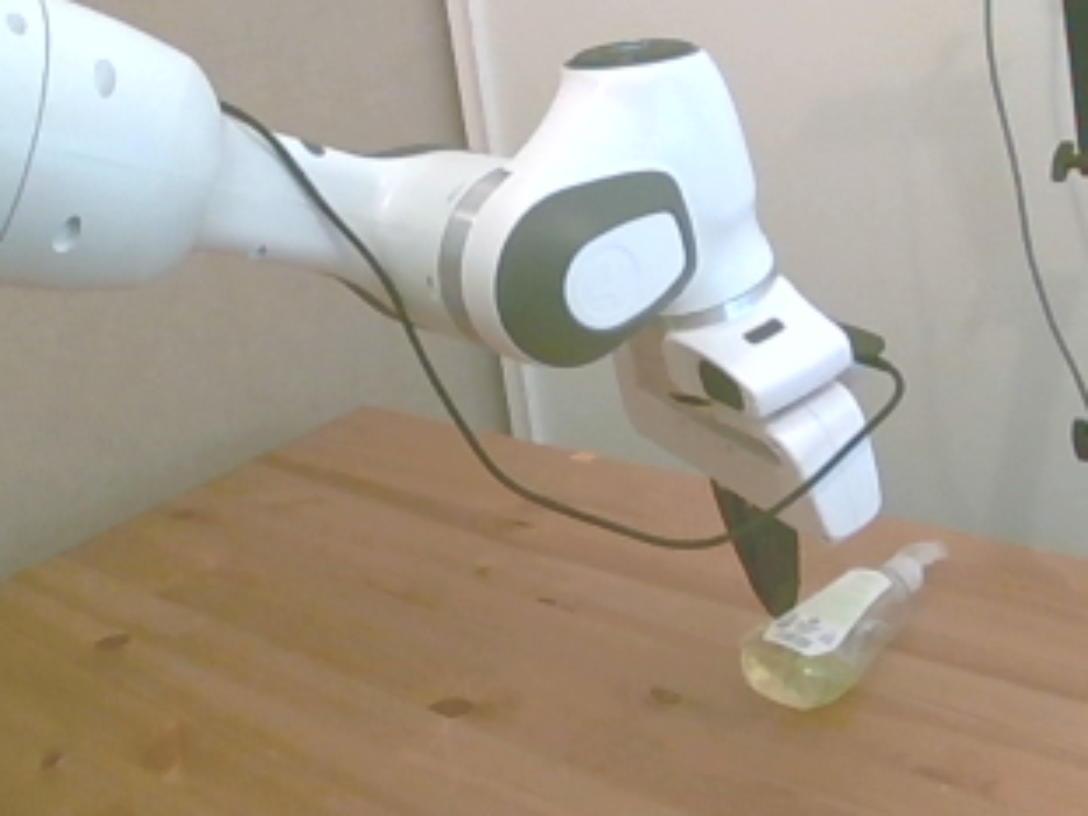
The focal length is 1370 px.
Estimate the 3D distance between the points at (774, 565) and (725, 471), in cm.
7.1
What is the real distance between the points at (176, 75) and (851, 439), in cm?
36.6
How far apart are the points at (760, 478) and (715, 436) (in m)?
0.039
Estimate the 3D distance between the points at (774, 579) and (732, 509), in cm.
4.6
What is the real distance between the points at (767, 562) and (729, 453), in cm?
8.0
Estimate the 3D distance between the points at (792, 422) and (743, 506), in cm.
12.1
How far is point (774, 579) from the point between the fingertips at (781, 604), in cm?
3.2
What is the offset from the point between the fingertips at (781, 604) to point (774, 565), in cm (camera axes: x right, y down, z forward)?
-0.8, -2.9, -2.8
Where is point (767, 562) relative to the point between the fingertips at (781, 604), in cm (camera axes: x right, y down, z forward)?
-1.3, -3.2, -3.3
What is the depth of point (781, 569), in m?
0.784
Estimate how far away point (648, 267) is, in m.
0.631
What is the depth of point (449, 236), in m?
0.641
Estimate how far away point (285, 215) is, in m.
0.651
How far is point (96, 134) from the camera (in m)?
0.470
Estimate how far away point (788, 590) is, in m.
0.794
